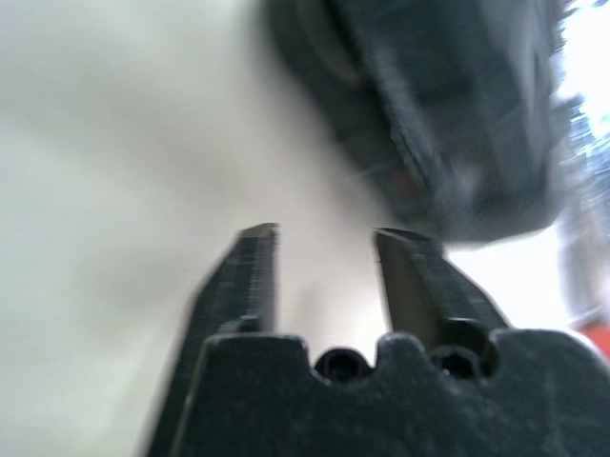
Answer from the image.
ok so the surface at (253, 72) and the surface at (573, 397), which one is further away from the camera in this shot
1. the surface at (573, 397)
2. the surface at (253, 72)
2.
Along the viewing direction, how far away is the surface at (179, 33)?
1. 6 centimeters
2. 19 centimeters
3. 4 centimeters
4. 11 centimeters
4.
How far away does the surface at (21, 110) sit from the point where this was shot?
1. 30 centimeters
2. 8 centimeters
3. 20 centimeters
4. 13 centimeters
2.
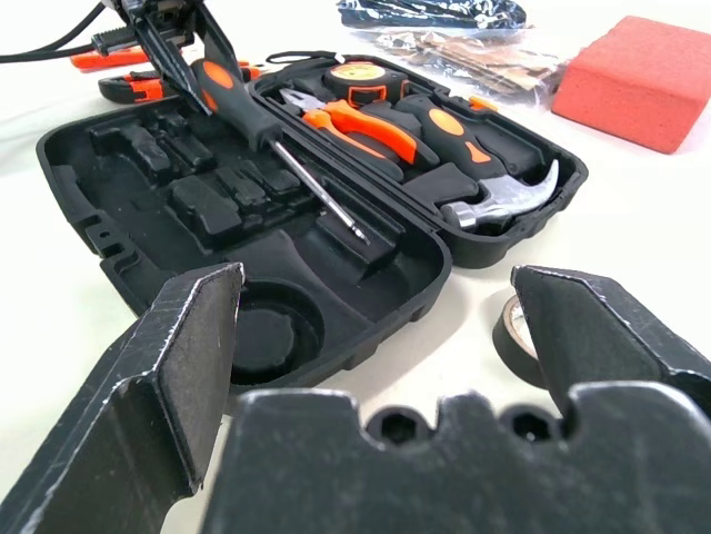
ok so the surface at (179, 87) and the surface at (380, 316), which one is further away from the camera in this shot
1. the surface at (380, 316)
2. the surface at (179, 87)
2.
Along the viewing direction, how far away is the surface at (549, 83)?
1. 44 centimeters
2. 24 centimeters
1.
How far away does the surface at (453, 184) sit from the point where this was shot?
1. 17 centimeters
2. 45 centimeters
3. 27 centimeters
3.
